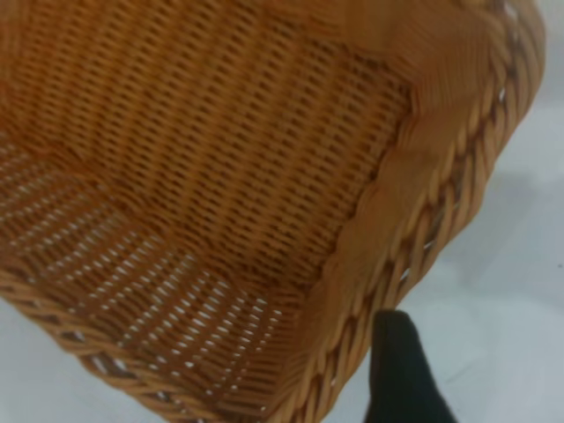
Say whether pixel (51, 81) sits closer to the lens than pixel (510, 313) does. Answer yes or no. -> no
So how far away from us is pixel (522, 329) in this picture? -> 25.8 centimetres
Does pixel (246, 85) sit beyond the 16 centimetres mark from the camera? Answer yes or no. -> yes
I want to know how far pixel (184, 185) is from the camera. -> 28.9 centimetres
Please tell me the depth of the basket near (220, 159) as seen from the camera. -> 28.1 centimetres
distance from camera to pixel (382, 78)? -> 25.0 centimetres
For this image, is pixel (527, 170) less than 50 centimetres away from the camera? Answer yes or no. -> yes
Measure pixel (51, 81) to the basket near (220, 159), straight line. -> 10.7 centimetres
